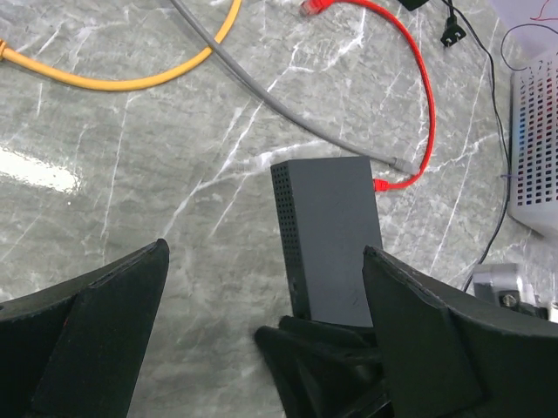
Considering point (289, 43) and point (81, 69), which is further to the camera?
point (289, 43)

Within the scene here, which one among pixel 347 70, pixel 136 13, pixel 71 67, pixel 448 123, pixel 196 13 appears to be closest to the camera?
pixel 71 67

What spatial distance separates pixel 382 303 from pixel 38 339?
0.101m

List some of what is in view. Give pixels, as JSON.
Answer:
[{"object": "red cable", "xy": [423, 78]}, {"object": "grey cable", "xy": [281, 107]}]

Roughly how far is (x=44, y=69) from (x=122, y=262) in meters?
0.157

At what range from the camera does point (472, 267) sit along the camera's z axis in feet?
1.547

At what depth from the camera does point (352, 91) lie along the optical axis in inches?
14.10

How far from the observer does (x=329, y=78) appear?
0.339 metres

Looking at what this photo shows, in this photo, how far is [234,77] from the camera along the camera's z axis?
0.911 ft

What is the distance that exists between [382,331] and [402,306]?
24 millimetres

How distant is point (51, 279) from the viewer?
197 mm

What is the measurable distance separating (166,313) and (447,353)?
0.650 feet

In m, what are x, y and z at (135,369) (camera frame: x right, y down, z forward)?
(-0.049, 0.055, 0.118)

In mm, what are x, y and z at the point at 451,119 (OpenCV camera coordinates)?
(241, -127, 470)

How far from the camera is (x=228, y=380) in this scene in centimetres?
25.4

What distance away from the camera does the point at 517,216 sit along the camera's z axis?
54.0cm

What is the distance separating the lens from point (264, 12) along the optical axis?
0.300m
